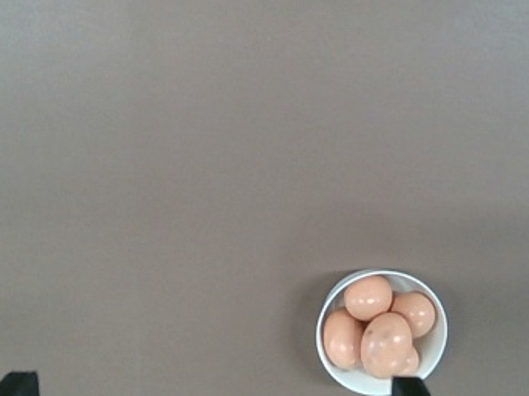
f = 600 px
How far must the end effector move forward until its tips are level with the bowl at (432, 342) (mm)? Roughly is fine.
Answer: Looking down the gripper's axis, the fingertips are behind the bowl by 373 millimetres.
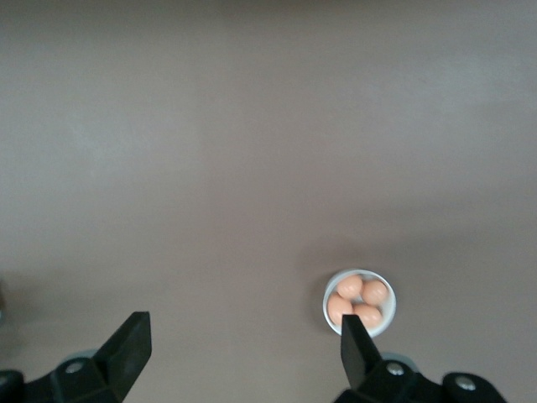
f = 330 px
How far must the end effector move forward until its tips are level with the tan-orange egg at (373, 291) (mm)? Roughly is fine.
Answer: Looking down the gripper's axis, the fingertips are behind the tan-orange egg at (373, 291) by 355 millimetres.
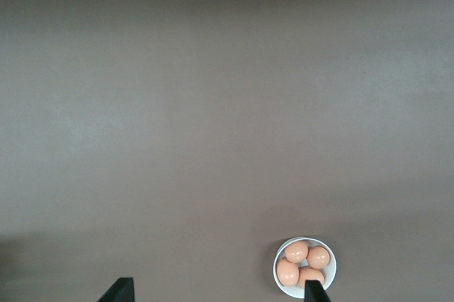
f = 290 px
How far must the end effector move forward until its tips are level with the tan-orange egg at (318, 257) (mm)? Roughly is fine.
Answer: Looking down the gripper's axis, the fingertips are behind the tan-orange egg at (318, 257) by 360 millimetres.
